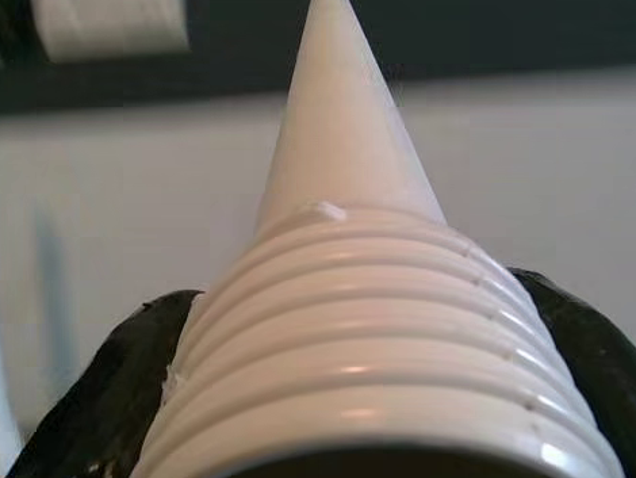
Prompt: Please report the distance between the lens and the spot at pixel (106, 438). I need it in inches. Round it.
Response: 2 in.

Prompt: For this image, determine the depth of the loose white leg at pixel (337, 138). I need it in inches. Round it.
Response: 4 in.

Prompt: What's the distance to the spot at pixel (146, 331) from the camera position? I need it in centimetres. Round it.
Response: 7 cm.

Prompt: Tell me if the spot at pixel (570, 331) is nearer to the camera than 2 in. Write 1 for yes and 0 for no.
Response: 0

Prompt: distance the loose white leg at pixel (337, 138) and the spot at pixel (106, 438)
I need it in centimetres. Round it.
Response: 6 cm.

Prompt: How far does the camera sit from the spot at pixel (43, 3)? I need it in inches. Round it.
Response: 22 in.

